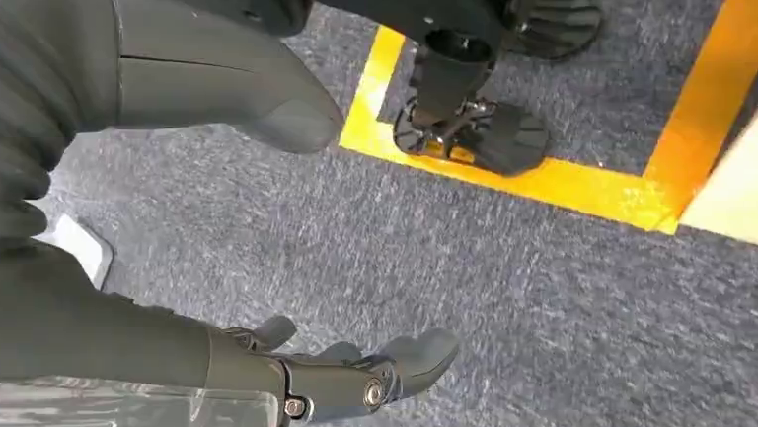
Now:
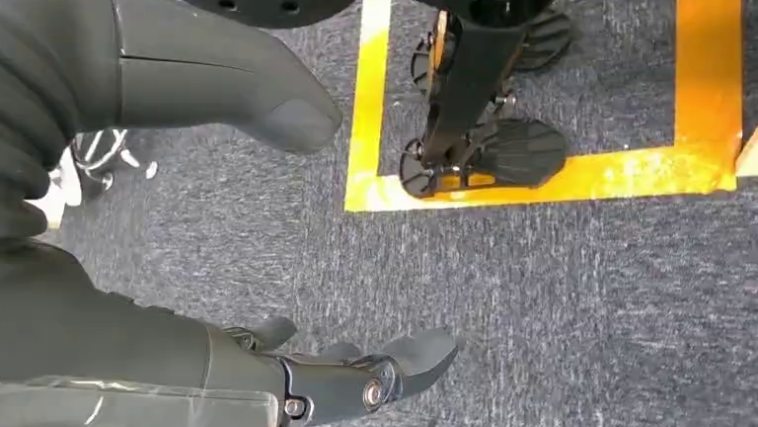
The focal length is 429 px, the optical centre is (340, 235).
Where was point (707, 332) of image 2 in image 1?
[594, 346]
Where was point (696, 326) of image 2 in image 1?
[588, 339]
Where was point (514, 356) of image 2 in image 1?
[439, 317]
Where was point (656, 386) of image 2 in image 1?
[538, 375]
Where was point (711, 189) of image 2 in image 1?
[653, 227]
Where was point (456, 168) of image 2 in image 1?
[440, 140]
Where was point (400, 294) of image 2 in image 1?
[364, 236]
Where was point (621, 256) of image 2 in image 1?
[555, 262]
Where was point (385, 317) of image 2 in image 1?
[346, 252]
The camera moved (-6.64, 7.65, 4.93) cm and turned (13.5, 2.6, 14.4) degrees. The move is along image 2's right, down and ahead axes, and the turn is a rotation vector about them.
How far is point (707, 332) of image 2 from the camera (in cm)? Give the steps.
Same point in image 1: (594, 346)
Lens distortion: small
With the camera's turn undone = (594, 346) rotated by (-13.5, -2.6, -14.4) degrees = (619, 386)
Parallax in x = 619 - 707 = -88 px
Pixels from centre = 619 - 340 = 279 px
Depth = (focal length · move right - pixels from centre · move ahead) / parallax = (429 · (-6.64) - 279 · 4.93) / (-88) = (-2848.56 - 1375.47) / (-88) = -4224.03 / (-88) = 48.0 cm
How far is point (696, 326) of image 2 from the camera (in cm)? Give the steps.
Same point in image 1: (588, 339)
Lens distortion: small
With the camera's turn undone = (588, 339) rotated by (-13.5, -2.6, -14.4) degrees = (611, 380)
Parallax in x = 611 - 696 = -85 px
Pixels from centre = 611 - 340 = 271 px
Depth = (focal length · move right - pixels from centre · move ahead) / parallax = (429 · (-6.64) - 271 · 4.93) / (-85) = (-2848.56 - 1336.03) / (-85) = -4184.59 / (-85) = 49.2 cm
